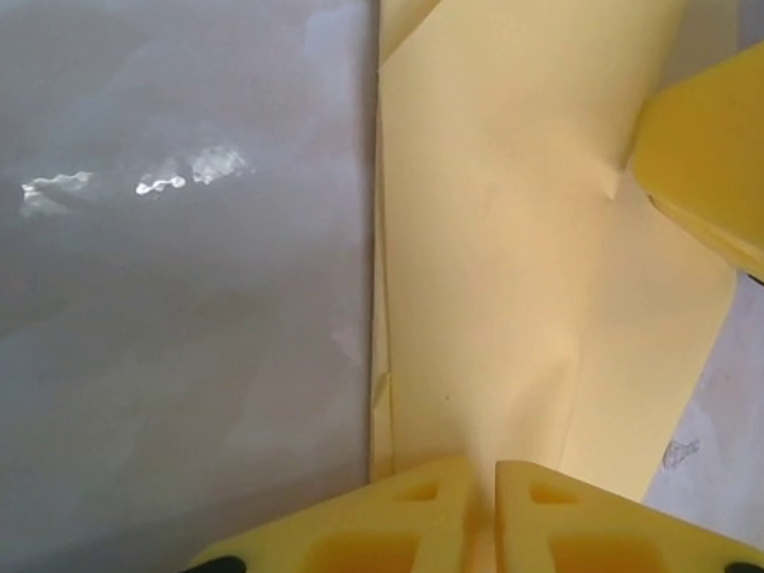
In the gripper's forward direction, the gap from the tips to the tiny scribble at (682, 454) measures 3.9 cm.
Lining my fingers up with the tiny scribble at (682, 454) takes a sideways move of 4.1 cm right.
